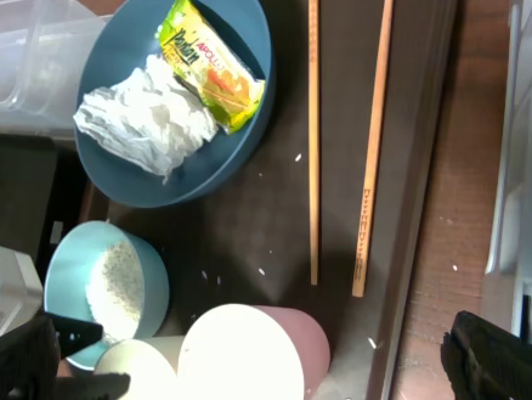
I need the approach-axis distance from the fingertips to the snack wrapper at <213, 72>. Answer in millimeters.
271 mm
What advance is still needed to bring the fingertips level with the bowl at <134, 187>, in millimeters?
247 mm
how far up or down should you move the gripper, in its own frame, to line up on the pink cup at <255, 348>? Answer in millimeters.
86 mm down
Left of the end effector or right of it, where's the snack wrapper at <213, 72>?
left
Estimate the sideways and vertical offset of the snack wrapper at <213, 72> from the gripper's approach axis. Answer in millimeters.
29 mm left and 35 mm up
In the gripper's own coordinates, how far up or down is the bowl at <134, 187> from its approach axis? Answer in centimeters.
5.8 cm down
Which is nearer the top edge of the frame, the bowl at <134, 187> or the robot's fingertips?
the bowl at <134, 187>
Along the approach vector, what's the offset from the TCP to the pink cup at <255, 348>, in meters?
0.088 m
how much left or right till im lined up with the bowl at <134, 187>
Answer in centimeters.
9.9 cm left
